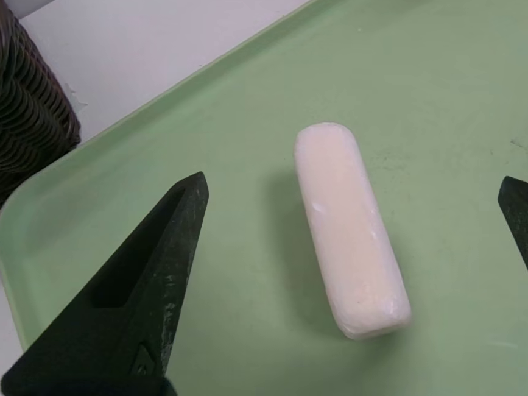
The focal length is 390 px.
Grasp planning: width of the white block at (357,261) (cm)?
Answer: 2.6 centimeters
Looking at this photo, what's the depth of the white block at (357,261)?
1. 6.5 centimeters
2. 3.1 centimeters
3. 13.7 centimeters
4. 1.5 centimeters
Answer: 3
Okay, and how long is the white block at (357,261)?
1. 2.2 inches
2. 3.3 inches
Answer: 2
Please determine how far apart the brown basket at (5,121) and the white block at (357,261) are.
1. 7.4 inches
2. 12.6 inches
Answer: 1
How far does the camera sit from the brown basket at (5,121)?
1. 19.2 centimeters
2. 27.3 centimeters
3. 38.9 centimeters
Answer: 1
